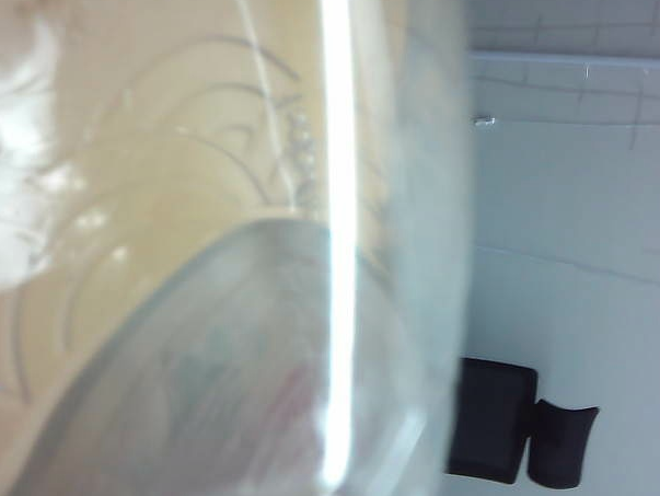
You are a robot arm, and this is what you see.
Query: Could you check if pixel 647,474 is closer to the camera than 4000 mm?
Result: Yep
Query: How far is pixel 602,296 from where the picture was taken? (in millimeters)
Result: Pixel 602,296 sits about 1565 mm away.
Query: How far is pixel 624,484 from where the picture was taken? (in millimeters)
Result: 1603 mm from the camera.
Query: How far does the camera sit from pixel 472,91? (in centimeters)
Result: About 161.6 cm.
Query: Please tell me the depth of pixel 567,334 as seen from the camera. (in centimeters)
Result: 162.2 cm or so.
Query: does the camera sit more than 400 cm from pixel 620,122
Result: Nope
